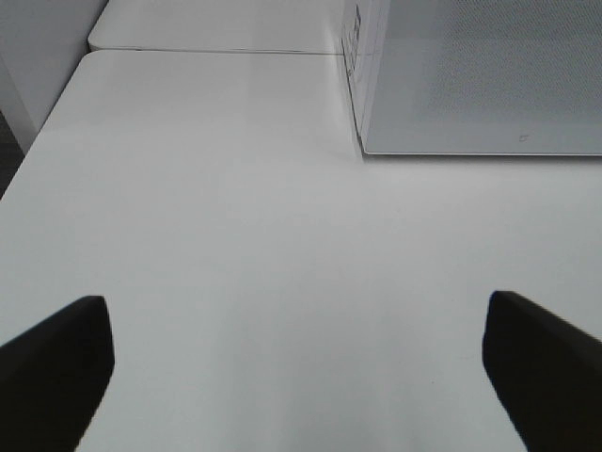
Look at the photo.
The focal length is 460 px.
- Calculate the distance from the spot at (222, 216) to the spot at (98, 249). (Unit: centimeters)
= 12
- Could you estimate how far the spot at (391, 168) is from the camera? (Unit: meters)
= 0.52
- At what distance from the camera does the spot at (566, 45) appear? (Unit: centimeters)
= 42
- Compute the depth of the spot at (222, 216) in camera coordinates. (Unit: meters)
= 0.47
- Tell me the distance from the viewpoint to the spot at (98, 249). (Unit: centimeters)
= 45
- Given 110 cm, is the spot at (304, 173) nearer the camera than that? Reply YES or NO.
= YES.
